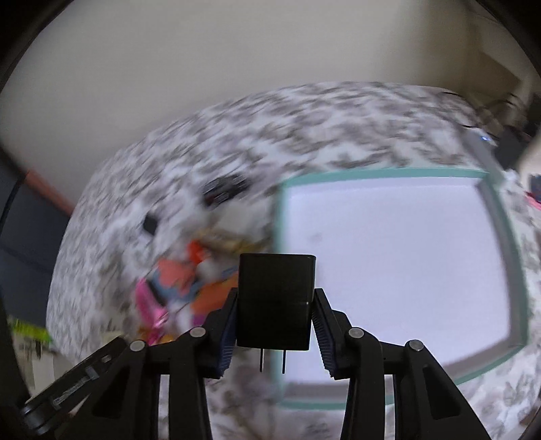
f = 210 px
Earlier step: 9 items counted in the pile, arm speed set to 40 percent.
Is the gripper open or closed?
Partly open, around a dark block
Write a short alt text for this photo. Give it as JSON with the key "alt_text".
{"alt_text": "A robot gripper's view of a patterned cloth with a pile of small colorful items on the left and a white tray with a teal rim on the right."}
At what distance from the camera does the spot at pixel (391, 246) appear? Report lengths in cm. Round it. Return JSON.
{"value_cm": 19}
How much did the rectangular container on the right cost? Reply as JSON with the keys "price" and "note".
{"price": null, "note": "The photo can't show what the container cost."}
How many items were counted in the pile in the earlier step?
9 items
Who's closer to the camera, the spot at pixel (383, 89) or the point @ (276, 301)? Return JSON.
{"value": "point @ (276, 301)"}
